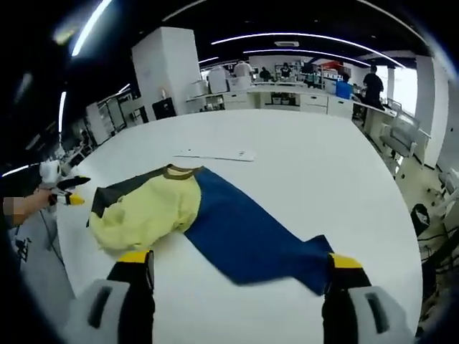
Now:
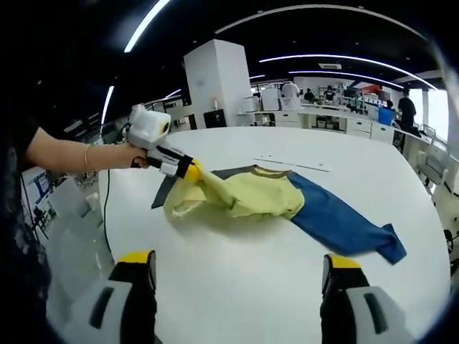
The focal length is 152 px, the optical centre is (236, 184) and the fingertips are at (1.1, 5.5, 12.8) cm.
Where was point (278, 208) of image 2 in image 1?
[168, 224]
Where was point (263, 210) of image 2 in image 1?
[151, 227]
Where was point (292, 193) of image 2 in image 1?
[190, 199]
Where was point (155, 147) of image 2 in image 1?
[55, 186]
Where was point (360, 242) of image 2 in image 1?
[270, 267]
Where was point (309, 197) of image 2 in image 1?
[208, 203]
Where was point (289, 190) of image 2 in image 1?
[189, 195]
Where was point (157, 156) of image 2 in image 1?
[55, 192]
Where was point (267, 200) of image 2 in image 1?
[161, 214]
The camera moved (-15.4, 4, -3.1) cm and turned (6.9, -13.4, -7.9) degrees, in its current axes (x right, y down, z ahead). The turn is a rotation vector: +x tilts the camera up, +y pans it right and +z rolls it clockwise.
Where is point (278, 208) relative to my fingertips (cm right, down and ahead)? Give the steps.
Same point in image 1: (168, 224)
Lens distortion: too large to triangulate
Estimated depth ~ 28.3 cm
Right of the camera ~ 8.2 cm
Down from the camera ~ 4.7 cm
Offset = (right, down, depth) - fingertips = (8.2, 4.7, 28.3) - (1.1, 5.5, 12.8) = (7.1, -0.8, 15.5) cm
Between the fingers? no
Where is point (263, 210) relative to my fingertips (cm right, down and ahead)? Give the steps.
Same point in image 1: (151, 227)
Lens distortion: too large to triangulate
Estimated depth ~ 27.2 cm
Right of the camera ~ 4.9 cm
Down from the camera ~ 4.8 cm
Offset = (right, down, depth) - fingertips = (4.9, 4.8, 27.2) - (1.1, 5.5, 12.8) = (3.8, -0.7, 14.4) cm
Between the fingers? no
